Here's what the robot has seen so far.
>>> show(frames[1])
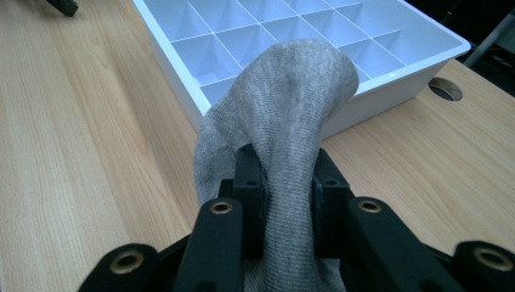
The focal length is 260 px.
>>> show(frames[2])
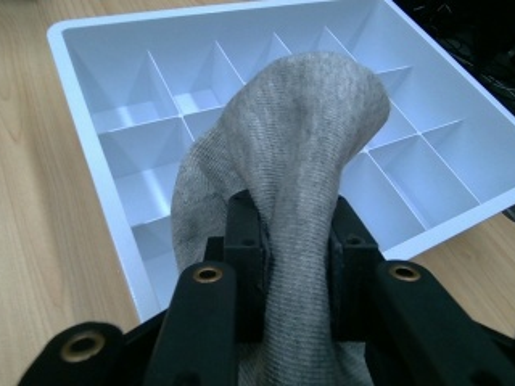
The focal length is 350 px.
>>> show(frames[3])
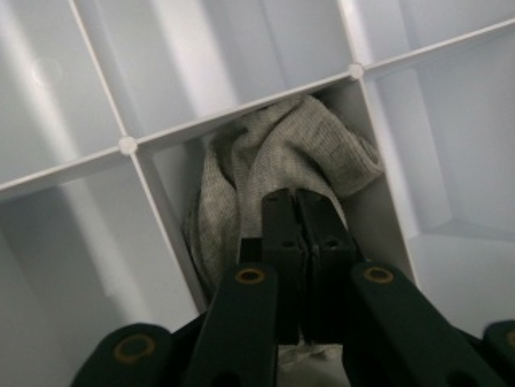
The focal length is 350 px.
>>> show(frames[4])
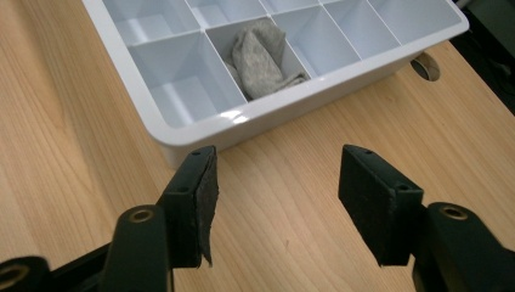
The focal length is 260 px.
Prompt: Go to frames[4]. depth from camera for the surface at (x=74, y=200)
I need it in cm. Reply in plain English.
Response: The surface at (x=74, y=200) sits about 17.5 cm away.

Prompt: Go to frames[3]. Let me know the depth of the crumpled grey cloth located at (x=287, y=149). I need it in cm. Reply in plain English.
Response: 8.8 cm, roughly.

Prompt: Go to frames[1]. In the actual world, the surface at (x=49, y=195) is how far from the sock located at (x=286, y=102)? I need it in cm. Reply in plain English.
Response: Straight line: 23.2 cm.

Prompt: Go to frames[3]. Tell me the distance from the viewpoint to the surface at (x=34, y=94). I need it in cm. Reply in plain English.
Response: That's 12.0 cm.

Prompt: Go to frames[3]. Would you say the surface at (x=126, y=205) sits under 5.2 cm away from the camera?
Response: no

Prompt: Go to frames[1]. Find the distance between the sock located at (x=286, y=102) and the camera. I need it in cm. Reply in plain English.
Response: It's about 9.2 cm away.

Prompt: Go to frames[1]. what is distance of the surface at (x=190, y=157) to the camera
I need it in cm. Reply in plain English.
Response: About 25.8 cm.

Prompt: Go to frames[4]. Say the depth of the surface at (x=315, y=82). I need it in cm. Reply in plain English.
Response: The surface at (x=315, y=82) sits about 16.6 cm away.

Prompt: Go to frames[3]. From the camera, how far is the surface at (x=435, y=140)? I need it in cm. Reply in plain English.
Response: Maybe 15.2 cm.

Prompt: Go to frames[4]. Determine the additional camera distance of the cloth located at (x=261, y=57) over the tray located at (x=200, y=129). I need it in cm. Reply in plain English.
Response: Looks like 7.2 cm.

